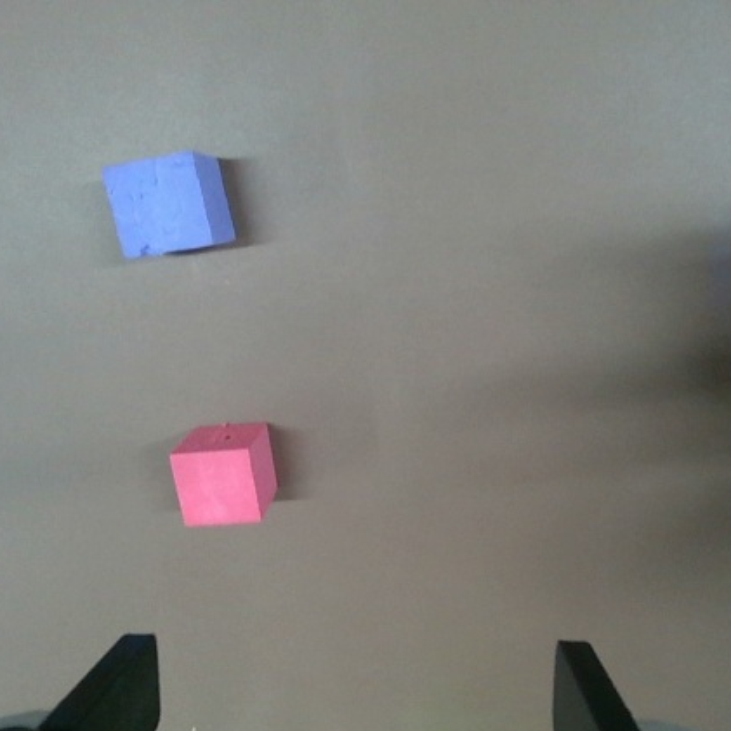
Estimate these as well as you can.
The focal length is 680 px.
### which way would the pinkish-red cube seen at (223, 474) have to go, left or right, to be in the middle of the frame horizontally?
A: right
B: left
A

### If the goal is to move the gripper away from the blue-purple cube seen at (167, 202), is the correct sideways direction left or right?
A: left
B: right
B

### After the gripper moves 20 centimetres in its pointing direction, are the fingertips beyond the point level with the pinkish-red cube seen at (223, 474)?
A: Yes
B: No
B

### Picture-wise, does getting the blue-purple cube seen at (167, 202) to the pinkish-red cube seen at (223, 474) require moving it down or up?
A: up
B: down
B

